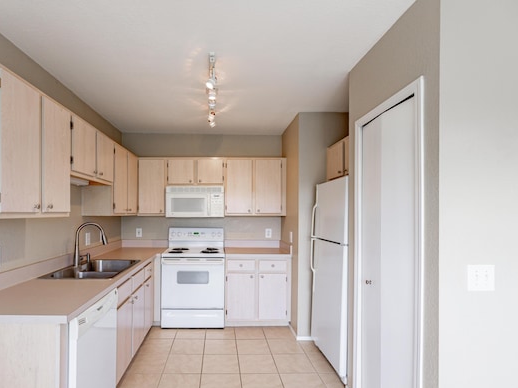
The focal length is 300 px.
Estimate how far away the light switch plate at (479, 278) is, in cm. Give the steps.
Edges: (466, 278), (495, 278)
Real size ≈ 13.2 cm
Size in pixels = 495 - 466 = 29 px
Distance from the camera = focal length · real size / size in pixels = 300 · 13.2 / 29 = 136.6 cm
